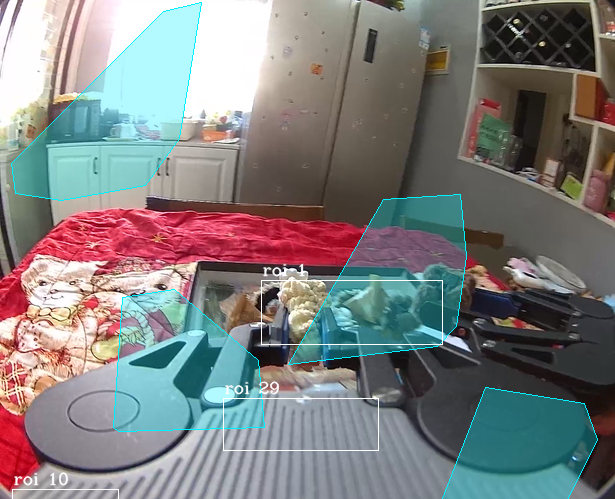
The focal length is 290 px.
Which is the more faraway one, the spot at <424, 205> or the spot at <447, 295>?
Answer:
The spot at <424, 205>.
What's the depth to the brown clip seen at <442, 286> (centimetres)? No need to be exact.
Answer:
About 19 cm.
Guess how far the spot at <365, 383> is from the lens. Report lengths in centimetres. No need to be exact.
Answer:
About 6 cm.
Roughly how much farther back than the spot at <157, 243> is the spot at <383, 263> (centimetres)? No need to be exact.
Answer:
About 9 cm.
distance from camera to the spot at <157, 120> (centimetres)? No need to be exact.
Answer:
About 166 cm.
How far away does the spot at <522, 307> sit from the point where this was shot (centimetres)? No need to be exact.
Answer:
About 17 cm.
